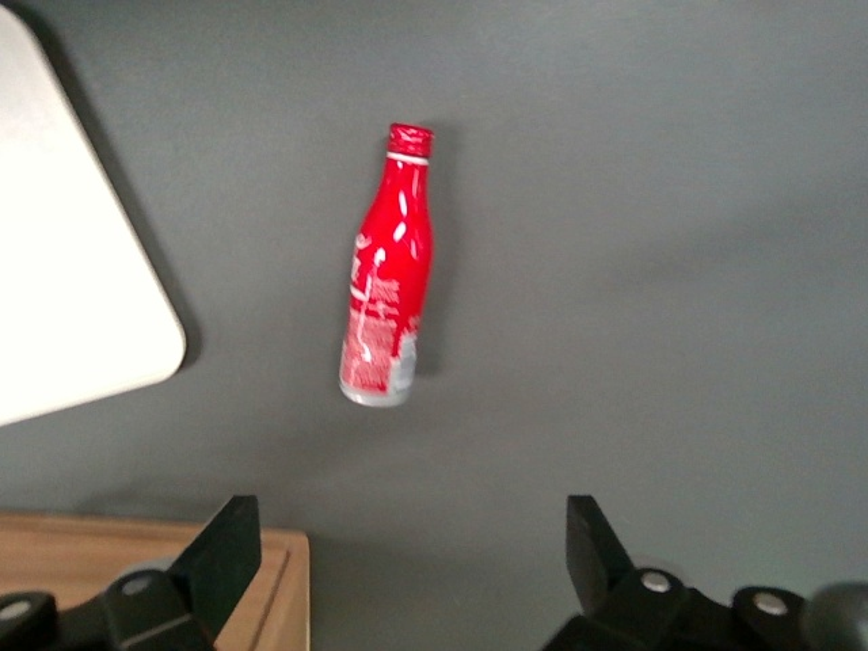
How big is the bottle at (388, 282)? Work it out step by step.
True size ≈ 18.7 cm
Edges: (368, 406), (414, 127)
Size in pixels = √((414 - 368)² + (406 - 127)²) = 283 px
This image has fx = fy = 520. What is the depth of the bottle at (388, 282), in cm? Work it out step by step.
Depth = focal length · true size / size in pixels = 520 · 18.7 / 283 = 34.4 cm
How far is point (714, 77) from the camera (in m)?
0.336
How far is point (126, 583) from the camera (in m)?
0.097
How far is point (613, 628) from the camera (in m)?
0.078
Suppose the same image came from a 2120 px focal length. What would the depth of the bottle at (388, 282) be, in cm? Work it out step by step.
Depth = focal length · true size / size in pixels = 2120 · 18.7 / 283 = 140.1 cm
